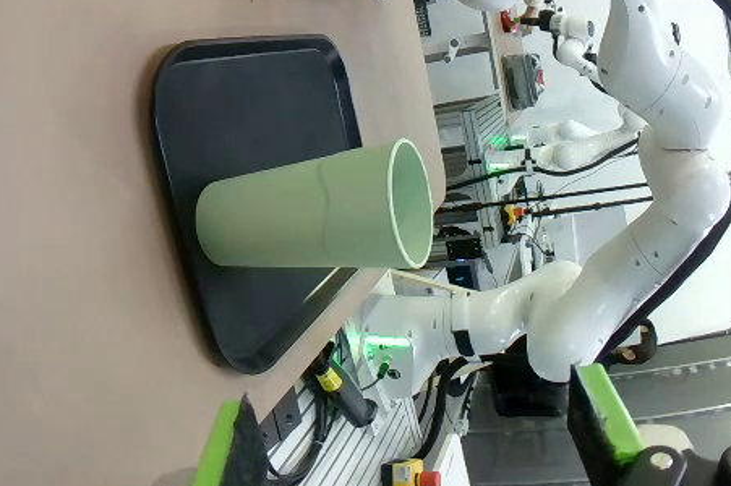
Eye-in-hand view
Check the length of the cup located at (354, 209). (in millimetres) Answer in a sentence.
At full length, the cup located at (354, 209) measures close to 168 millimetres.
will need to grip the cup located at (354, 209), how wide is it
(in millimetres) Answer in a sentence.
To grasp the cup located at (354, 209), the gripper must open about 70 millimetres.
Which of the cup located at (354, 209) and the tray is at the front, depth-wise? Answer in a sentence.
When the cup located at (354, 209) and the tray are compared by distance to the camera, the closer is the cup.
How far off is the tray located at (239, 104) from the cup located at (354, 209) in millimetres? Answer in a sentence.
The actual distance between the cup located at (354, 209) and the tray located at (239, 104) is close to 182 millimetres.
